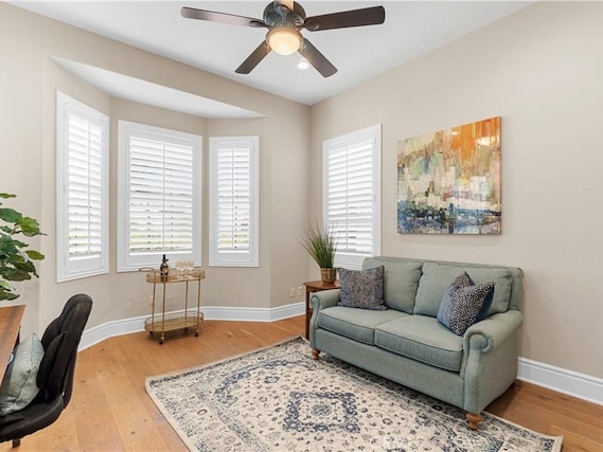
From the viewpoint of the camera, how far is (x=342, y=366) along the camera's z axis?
3.00m

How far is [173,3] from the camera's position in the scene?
2707 mm

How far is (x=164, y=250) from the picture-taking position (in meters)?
4.21

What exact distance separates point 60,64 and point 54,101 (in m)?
0.35

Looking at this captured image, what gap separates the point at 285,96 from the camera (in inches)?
178

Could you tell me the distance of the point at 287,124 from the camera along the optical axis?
4613 millimetres

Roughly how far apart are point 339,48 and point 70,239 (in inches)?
127

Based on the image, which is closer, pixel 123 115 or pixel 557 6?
pixel 557 6

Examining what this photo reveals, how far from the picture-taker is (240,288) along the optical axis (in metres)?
4.49

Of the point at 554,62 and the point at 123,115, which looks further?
the point at 123,115

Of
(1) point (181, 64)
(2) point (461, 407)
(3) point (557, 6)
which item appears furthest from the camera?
(1) point (181, 64)

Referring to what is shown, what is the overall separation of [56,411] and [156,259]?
2810mm

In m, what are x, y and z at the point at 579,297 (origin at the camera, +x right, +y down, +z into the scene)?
(2.06, 0.53, 2.44)

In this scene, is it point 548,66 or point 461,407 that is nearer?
point 461,407

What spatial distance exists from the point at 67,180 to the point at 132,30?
1531 millimetres

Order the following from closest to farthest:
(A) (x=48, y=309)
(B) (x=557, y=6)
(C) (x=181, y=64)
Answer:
(B) (x=557, y=6), (A) (x=48, y=309), (C) (x=181, y=64)

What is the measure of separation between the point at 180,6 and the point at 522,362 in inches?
160

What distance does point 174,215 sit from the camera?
168 inches

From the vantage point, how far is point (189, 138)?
4.37m

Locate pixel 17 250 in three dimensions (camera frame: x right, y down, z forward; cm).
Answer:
(-207, 18, 246)

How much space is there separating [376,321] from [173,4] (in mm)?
3070

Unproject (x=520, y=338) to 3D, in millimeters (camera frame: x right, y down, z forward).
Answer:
(1820, 931, 2731)

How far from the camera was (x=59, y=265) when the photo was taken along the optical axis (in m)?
3.14
